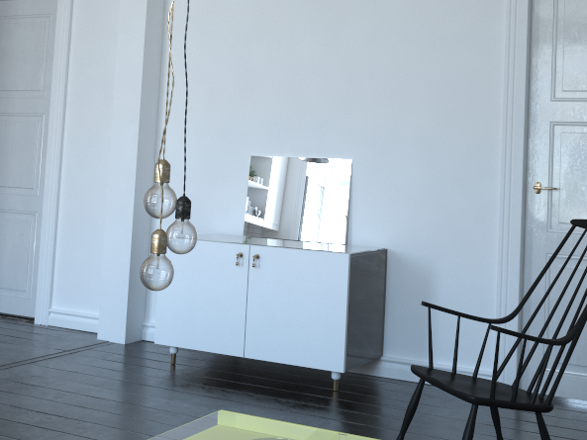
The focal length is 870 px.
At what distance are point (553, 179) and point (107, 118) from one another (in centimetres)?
305

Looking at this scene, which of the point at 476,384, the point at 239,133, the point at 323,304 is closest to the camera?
the point at 476,384

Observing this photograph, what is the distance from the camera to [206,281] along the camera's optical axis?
502 centimetres

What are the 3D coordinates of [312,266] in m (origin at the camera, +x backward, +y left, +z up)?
(-4.71, -0.10, -0.24)

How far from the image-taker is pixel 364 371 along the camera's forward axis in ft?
17.0

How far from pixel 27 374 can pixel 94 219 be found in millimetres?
1509

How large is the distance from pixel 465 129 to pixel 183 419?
2171mm

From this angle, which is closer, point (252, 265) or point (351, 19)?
point (252, 265)

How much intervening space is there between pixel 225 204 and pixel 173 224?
358 cm

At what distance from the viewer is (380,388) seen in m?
4.87

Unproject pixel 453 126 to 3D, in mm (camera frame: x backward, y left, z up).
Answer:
(-4900, -911, 532)

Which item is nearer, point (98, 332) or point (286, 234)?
point (286, 234)

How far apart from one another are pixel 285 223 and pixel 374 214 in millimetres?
573

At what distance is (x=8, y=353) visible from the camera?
210 inches

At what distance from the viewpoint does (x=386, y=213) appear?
510 centimetres

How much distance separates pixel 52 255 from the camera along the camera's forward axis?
20.5 feet

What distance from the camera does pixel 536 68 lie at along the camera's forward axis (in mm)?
4726

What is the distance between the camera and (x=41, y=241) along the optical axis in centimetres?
629

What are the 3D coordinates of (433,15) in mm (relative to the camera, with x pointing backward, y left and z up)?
(-4937, -810, 1184)

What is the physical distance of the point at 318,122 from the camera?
530cm

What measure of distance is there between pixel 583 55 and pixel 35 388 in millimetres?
3341

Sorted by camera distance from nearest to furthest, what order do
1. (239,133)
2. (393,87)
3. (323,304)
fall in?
(323,304) → (393,87) → (239,133)

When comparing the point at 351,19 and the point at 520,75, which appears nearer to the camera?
the point at 520,75
